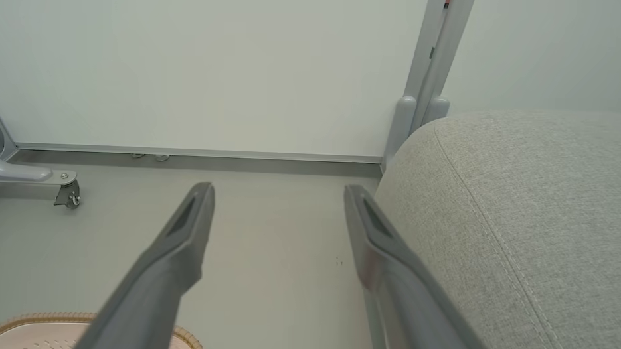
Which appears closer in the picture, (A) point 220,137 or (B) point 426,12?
(B) point 426,12

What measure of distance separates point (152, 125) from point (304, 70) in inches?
15.37

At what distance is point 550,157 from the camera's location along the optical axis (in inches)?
13.54

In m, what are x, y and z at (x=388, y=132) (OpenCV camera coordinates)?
(0.179, -0.097, 0.786)

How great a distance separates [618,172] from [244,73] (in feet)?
1.97

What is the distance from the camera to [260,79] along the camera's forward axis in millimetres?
700

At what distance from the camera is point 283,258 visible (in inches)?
26.15

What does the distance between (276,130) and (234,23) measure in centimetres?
24.8

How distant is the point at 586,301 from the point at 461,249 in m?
0.09

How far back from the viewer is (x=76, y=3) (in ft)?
1.92

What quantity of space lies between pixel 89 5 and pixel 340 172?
0.68m

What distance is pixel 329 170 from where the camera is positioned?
2.982ft

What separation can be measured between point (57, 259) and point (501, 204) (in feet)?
2.54

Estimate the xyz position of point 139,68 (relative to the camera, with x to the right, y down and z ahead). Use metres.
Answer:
(-0.370, -0.234, 0.672)

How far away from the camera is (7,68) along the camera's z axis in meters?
0.65

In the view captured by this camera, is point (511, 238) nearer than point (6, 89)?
Yes

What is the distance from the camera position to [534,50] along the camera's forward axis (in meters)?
0.68

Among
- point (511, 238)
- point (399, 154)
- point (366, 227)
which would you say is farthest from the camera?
point (399, 154)

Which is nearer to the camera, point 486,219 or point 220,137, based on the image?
point 486,219

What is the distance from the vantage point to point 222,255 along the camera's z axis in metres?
0.66

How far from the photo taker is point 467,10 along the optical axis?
2.066ft

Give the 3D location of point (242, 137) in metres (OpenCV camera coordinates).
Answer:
(-0.166, -0.092, 0.788)

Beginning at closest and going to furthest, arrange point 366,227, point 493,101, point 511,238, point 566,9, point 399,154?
point 366,227 → point 511,238 → point 399,154 → point 566,9 → point 493,101
